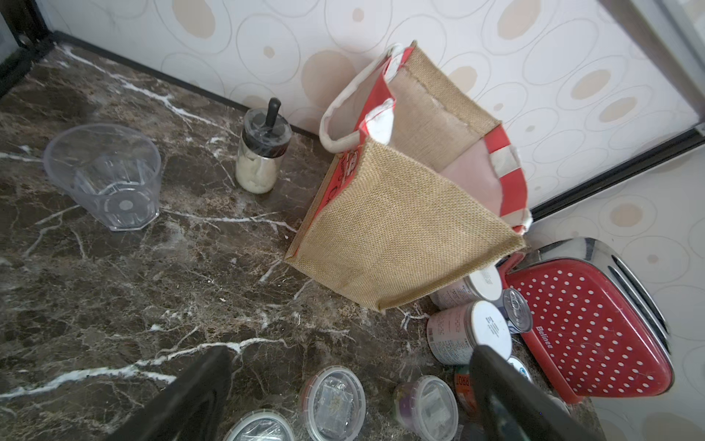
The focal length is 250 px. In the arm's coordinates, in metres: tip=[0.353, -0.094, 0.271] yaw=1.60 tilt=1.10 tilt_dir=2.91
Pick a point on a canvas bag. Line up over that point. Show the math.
Canvas bag: pixel (397, 232)
Where the gripper would land: (248, 380)
Offset right in the picture ~ 0.108 m
Offset up in the picture ~ 0.129 m
Picture right, in the arm's axes = (cos(yaw), sin(yaw)) = (cos(1.60), sin(1.60)) = (-0.029, 1.000)
Picture up, in the arm's axes = (-sin(yaw), cos(yaw)) = (-1.000, -0.029)
Move = offset right * picture right + offset up * picture up = 0.108 * (-0.029, 1.000) + 0.129 * (-1.000, -0.029) = (-0.132, 0.104) m
Goal = tip + move = (0.353, -0.094) + (-0.132, 0.104) = (0.221, 0.010) m
Length of the move = sqrt((-0.132)**2 + 0.104**2) = 0.168 m
Lined up before the move (within 0.02 m)? 0.168 >= 0.02, so no
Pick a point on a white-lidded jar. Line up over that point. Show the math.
White-lidded jar: pixel (471, 325)
Where the gripper would land: (248, 380)
Offset right in the picture ~ 0.287 m
Offset up in the picture ~ 0.065 m
Picture right, in the arm's axes = (cos(yaw), sin(yaw)) = (cos(1.60), sin(1.60)) = (-0.029, 1.000)
Picture up, in the arm's axes = (-sin(yaw), cos(yaw)) = (-1.000, -0.029)
Move = offset right * picture right + offset up * picture up = 0.287 * (-0.029, 1.000) + 0.065 * (-1.000, -0.029) = (-0.073, 0.285) m
Goal = tip + move = (0.353, -0.094) + (-0.073, 0.285) = (0.280, 0.191) m
Length of the move = sqrt((-0.073)**2 + 0.285**2) = 0.294 m
Lined up before the move (within 0.02 m)? 0.294 >= 0.02, so no
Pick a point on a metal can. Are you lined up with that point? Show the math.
Metal can: pixel (481, 285)
Where the gripper would land: (248, 380)
Offset right in the picture ~ 0.327 m
Offset up in the picture ~ 0.126 m
Picture right, in the arm's axes = (cos(yaw), sin(yaw)) = (cos(1.60), sin(1.60)) = (-0.029, 1.000)
Picture up, in the arm's axes = (-sin(yaw), cos(yaw)) = (-1.000, -0.029)
Move = offset right * picture right + offset up * picture up = 0.327 * (-0.029, 1.000) + 0.126 * (-1.000, -0.029) = (-0.135, 0.323) m
Goal = tip + move = (0.353, -0.094) + (-0.135, 0.323) = (0.218, 0.229) m
Length of the move = sqrt((-0.135)**2 + 0.323**2) = 0.350 m
Lined up (within 0.02 m)? 0.350 >= 0.02, so no
